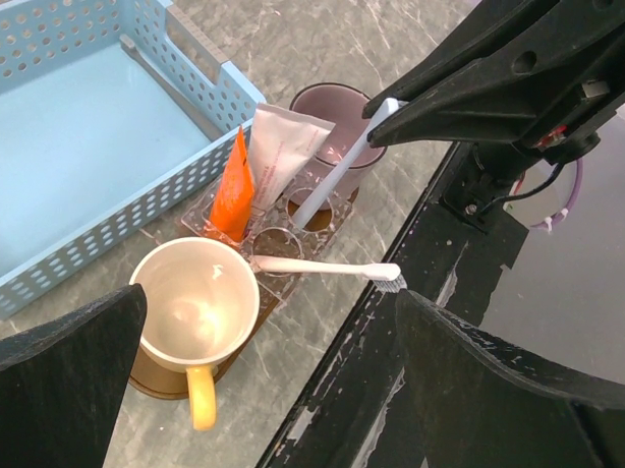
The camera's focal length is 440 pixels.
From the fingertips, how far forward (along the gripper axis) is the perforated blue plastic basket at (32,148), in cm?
24.8 cm more.
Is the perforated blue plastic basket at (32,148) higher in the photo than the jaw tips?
Yes.
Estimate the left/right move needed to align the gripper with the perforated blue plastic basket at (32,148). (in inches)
9.3 in left.
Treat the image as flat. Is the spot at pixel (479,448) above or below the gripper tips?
In the image, the spot at pixel (479,448) is below the gripper tips.
